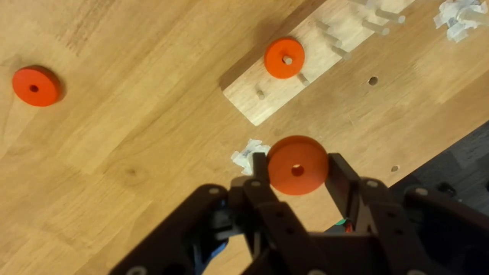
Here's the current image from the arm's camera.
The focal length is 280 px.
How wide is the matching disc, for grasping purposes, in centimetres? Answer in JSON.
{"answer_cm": 3.7}
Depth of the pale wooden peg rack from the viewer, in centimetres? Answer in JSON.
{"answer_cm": 28.0}
